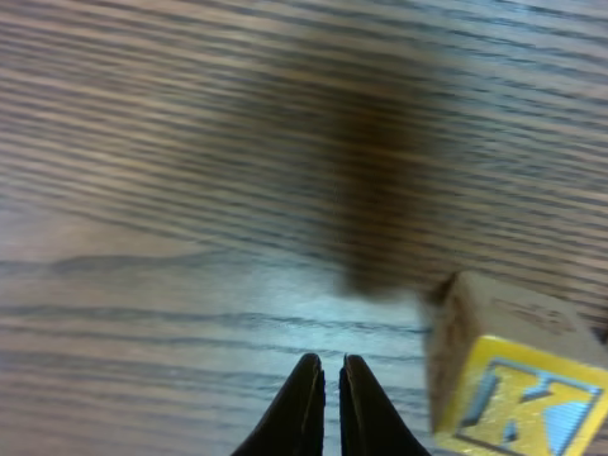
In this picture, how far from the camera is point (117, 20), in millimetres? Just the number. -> 104
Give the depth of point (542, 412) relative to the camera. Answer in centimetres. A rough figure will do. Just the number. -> 8
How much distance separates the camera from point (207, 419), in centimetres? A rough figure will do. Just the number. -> 14
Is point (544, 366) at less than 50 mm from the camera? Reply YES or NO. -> NO.
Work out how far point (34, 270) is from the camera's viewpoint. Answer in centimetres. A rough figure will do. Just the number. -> 13
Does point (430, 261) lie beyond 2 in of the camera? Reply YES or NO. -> YES.
